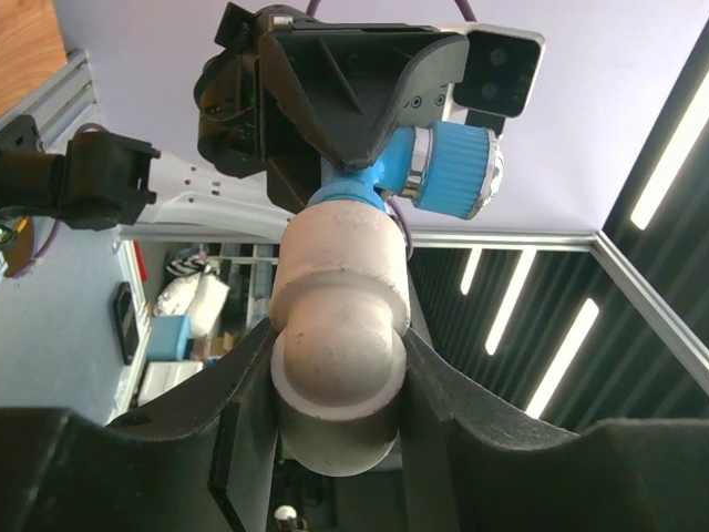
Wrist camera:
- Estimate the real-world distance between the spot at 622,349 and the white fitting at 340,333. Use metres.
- 2.88 meters
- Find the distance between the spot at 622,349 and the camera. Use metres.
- 2.57 meters
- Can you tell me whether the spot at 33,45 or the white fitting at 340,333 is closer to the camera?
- the white fitting at 340,333
